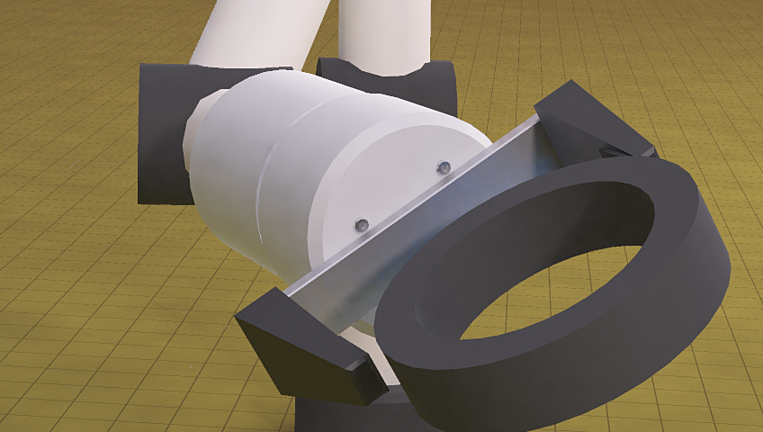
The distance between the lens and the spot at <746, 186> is 1.68 meters.
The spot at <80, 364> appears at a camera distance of 1.09 meters.
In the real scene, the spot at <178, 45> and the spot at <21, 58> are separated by 0.25 meters, point to point.
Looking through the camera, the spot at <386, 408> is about 0.94 meters away.
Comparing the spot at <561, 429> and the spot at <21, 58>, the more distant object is the spot at <21, 58>.
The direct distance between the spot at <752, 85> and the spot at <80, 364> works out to 1.39 meters.
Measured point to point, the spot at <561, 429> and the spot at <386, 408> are 0.12 meters apart.
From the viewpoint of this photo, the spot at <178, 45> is 2.48 meters away.
